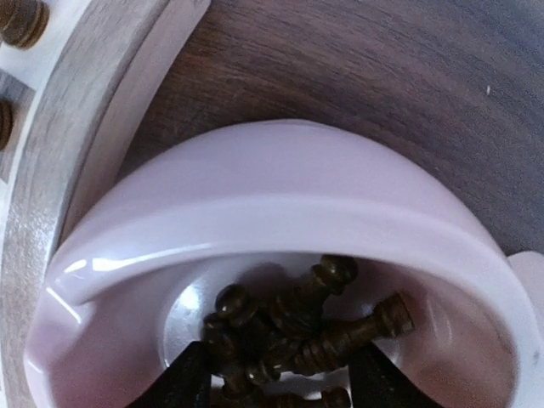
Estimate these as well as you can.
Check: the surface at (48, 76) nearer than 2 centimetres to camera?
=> No
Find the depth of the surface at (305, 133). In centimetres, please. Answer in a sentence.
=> The z-distance from the camera to the surface at (305, 133) is 5.7 centimetres.
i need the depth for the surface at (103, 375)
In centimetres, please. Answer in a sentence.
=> The surface at (103, 375) appears at a camera distance of 6.4 centimetres.
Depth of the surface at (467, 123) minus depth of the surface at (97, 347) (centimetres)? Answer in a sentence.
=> The surface at (467, 123) is farther from the camera than the surface at (97, 347) by 2.3 centimetres.
